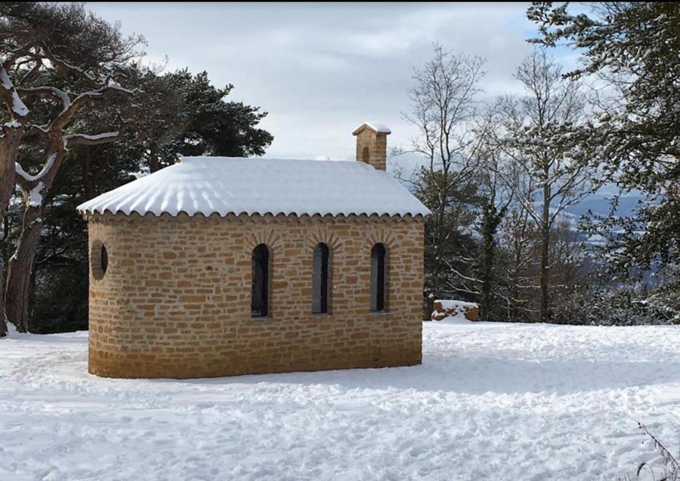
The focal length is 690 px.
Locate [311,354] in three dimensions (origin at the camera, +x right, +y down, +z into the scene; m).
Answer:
(-0.50, 1.99, 12.05)

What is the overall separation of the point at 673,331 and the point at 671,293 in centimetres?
921

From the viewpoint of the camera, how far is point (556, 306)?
25.9m

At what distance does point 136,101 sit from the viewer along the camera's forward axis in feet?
63.1

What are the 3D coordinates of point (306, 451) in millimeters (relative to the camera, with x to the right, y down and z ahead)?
(-375, 2344, 7664)

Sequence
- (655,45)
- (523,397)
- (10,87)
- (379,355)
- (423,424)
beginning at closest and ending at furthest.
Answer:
(655,45) < (423,424) < (523,397) < (379,355) < (10,87)

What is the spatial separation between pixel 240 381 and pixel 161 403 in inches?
72.1

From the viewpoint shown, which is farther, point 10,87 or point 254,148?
point 254,148

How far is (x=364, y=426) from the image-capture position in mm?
8516

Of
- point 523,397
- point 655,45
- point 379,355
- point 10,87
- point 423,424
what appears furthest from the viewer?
point 10,87

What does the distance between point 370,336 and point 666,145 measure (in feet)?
21.2

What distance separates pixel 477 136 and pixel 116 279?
1760 cm

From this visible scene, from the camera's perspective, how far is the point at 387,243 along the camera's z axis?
12461 millimetres

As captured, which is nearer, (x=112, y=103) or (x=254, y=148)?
(x=112, y=103)

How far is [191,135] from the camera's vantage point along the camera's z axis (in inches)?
982

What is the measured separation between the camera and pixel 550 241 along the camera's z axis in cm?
2816

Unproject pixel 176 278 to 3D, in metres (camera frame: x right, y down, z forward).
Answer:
(-2.65, 0.61, 11.16)

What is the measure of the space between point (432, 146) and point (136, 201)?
1675 centimetres

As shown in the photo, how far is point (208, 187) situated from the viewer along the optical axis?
11.7m

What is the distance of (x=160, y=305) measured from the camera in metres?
11.2

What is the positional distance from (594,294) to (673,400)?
56.2 feet

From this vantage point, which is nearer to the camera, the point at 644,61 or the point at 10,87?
the point at 644,61

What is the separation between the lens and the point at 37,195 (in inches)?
693
